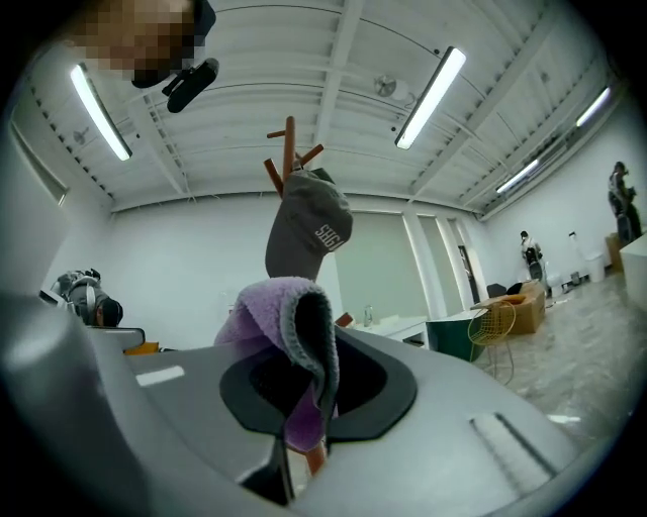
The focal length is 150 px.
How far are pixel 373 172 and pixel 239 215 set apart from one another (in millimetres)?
2018

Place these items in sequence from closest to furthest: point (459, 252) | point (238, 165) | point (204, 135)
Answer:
point (204, 135) < point (238, 165) < point (459, 252)

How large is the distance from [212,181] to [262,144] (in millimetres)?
946

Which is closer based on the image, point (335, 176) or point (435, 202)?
point (335, 176)

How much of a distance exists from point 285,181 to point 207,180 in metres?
2.35

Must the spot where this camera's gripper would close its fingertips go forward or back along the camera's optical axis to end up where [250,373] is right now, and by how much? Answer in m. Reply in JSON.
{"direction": "back", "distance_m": 0.050}

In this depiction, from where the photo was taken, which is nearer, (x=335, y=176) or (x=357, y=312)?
(x=357, y=312)

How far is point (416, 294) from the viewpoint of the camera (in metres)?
2.04

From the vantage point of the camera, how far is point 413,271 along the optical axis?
2.18 m

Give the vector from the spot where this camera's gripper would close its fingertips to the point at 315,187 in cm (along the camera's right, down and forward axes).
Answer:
(-0.5, -15.2, 11.0)

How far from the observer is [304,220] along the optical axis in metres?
0.23

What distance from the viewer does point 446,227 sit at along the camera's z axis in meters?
2.63

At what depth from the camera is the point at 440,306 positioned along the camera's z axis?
6.313ft

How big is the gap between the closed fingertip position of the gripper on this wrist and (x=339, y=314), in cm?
168.7

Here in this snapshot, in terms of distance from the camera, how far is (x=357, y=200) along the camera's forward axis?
233.8 cm

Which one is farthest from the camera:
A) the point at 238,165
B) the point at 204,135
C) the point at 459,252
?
the point at 459,252

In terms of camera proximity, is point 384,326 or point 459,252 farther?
point 459,252

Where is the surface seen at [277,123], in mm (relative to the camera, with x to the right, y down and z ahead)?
(-488, -1359, 1274)

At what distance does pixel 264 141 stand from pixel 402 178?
2.12 meters

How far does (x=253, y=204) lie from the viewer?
1.96 meters

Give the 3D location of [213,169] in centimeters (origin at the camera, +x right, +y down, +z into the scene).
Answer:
(-145.3, -111.0, 159.8)

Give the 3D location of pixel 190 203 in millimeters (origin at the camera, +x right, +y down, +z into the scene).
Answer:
(-1957, -731, 1752)

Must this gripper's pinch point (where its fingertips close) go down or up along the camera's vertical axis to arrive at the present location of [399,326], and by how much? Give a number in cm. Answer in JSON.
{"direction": "down", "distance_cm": 66.1}

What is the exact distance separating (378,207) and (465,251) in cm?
243.9

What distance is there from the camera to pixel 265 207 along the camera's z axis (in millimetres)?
1983

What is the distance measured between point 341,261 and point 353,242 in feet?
1.12

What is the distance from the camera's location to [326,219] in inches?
8.82
